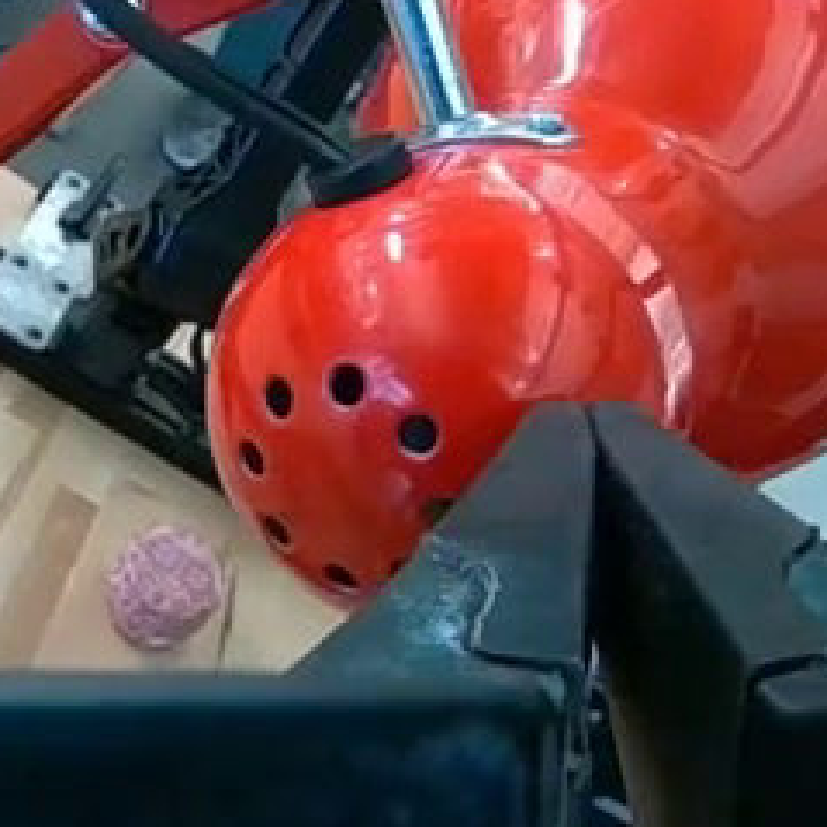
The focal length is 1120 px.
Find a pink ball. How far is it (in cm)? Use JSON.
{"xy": [167, 576], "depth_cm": 61.1}
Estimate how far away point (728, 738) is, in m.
0.063
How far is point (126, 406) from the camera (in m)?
0.711
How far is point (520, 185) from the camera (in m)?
0.141
